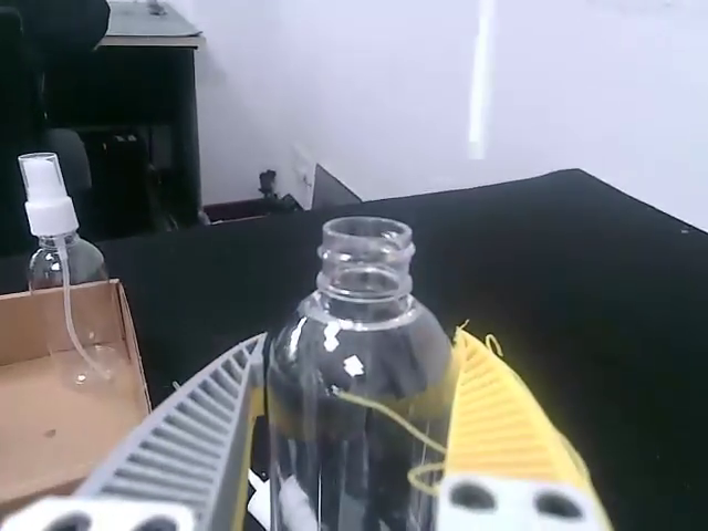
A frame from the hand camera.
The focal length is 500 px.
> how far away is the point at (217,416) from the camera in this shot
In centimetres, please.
9.6
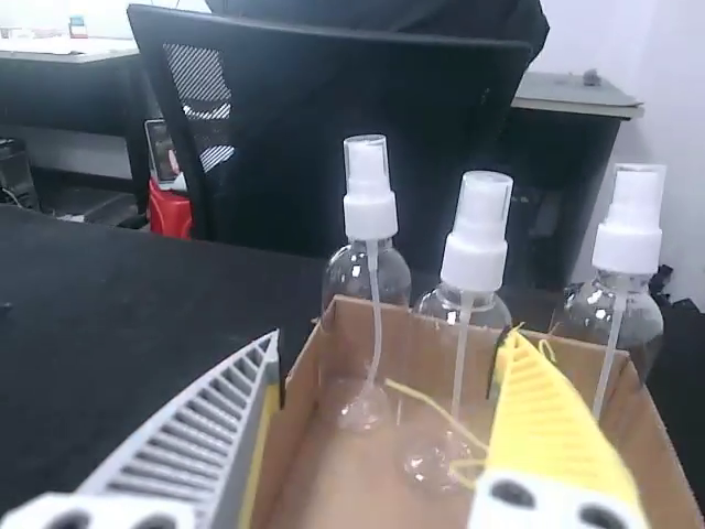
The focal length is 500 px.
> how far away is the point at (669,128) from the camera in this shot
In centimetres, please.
141.2
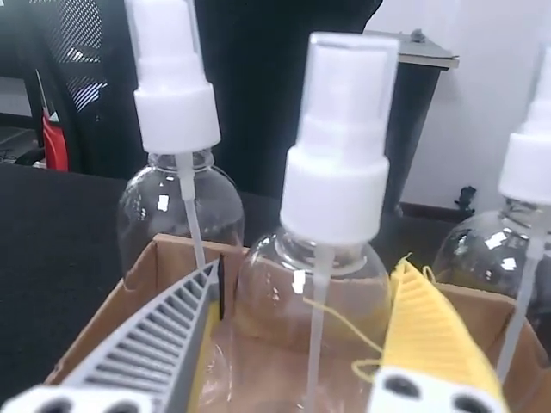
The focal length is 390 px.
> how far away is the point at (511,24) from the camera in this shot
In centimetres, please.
127.7
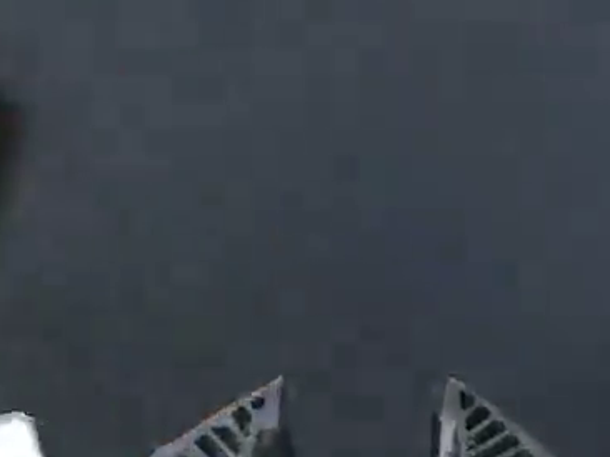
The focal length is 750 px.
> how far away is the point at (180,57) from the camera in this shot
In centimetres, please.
38.8
